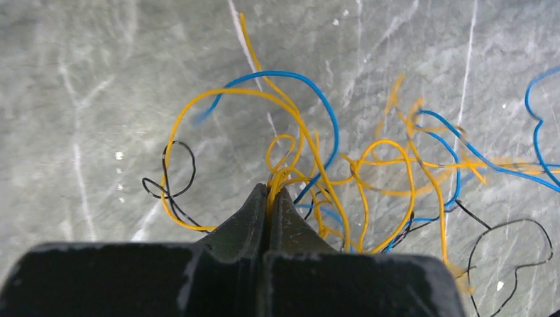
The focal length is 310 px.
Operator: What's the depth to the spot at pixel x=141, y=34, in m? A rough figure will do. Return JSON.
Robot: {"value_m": 0.19}
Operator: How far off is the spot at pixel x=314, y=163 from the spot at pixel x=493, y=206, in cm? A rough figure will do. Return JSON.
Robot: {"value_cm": 19}
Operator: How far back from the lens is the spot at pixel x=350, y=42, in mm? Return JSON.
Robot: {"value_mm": 225}
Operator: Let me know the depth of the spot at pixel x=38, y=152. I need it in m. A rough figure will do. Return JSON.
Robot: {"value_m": 0.18}
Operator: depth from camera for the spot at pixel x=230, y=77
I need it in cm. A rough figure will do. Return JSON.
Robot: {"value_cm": 21}
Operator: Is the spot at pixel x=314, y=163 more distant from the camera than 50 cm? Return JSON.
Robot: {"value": false}
